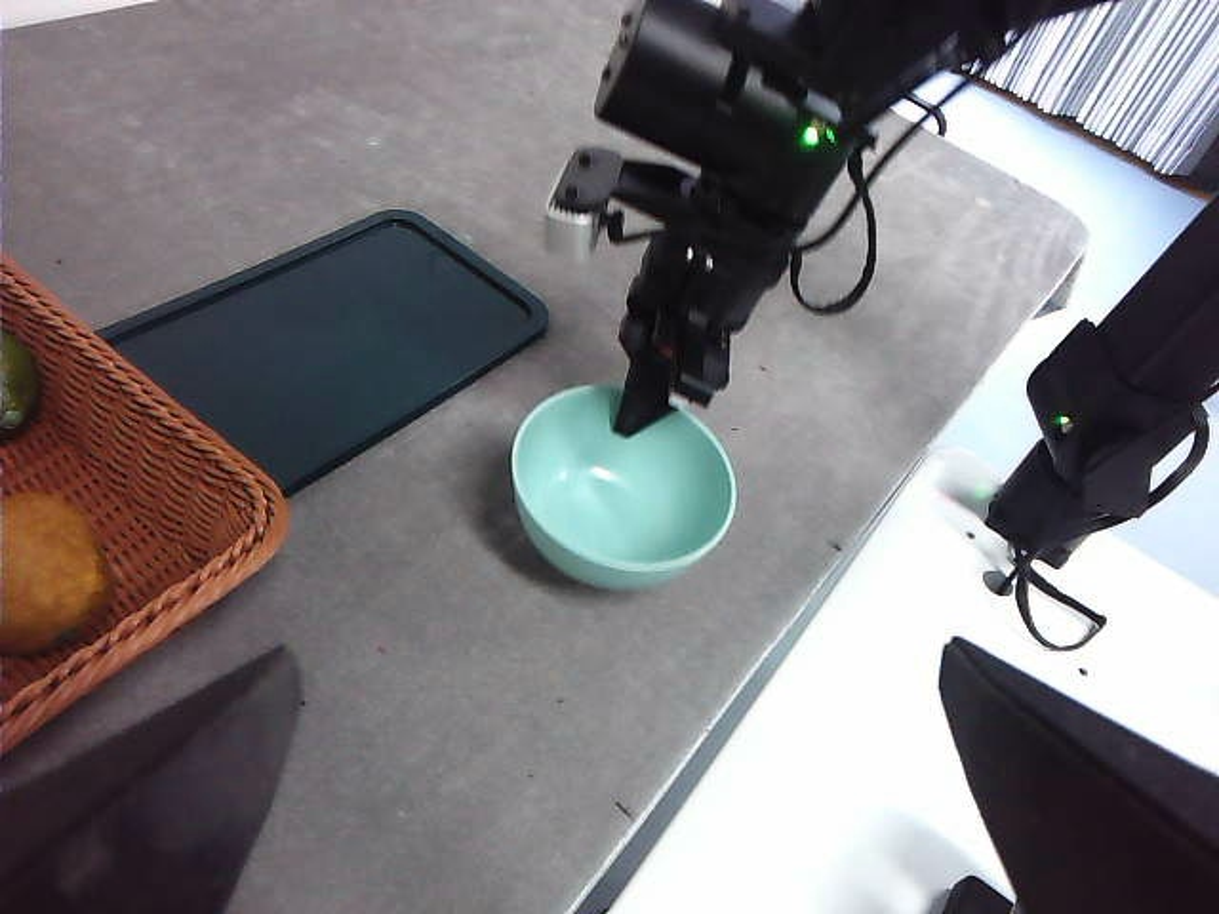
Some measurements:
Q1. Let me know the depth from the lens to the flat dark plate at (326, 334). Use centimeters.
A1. ~55.8 cm

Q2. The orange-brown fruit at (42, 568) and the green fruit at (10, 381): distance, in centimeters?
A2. ~11.7 cm

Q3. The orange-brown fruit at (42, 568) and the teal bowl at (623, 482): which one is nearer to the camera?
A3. the orange-brown fruit

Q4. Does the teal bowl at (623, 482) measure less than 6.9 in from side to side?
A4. yes

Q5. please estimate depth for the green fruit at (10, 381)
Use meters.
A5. ~0.422 m

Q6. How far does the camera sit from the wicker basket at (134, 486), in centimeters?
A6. ~43.6 cm

